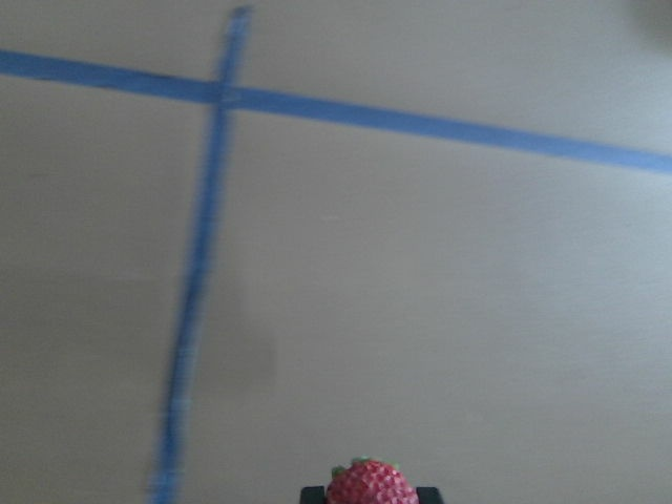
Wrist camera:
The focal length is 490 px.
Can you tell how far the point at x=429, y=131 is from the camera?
about 23 centimeters
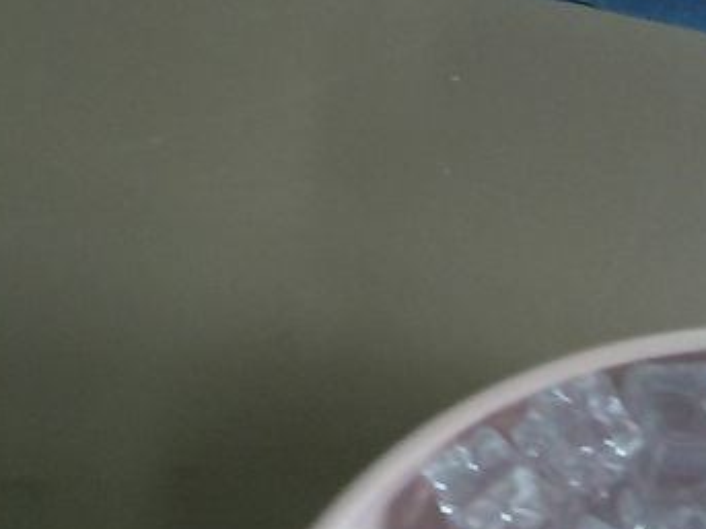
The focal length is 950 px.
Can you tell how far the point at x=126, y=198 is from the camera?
about 28 centimeters
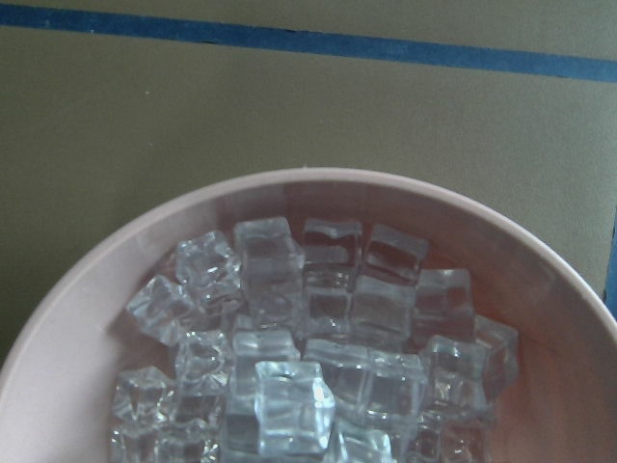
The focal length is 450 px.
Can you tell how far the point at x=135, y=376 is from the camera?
about 18 centimeters
